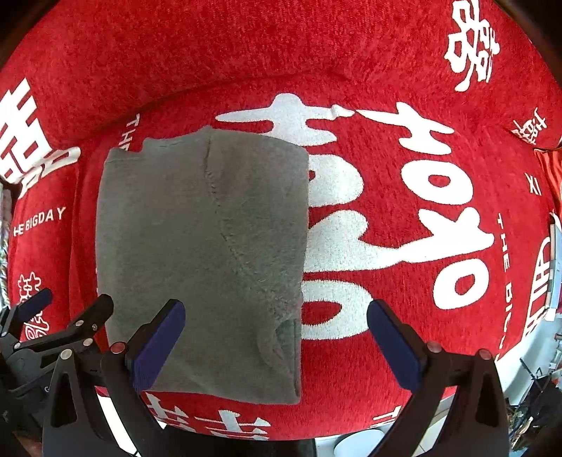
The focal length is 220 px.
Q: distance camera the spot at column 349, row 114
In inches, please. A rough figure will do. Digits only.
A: 9
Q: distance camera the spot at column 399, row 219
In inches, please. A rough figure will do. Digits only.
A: 8
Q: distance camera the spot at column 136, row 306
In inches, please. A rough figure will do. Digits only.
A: 6
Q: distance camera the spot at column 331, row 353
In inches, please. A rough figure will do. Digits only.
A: 7
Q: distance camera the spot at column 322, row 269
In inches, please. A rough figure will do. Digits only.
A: 8
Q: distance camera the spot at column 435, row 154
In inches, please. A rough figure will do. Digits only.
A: 9
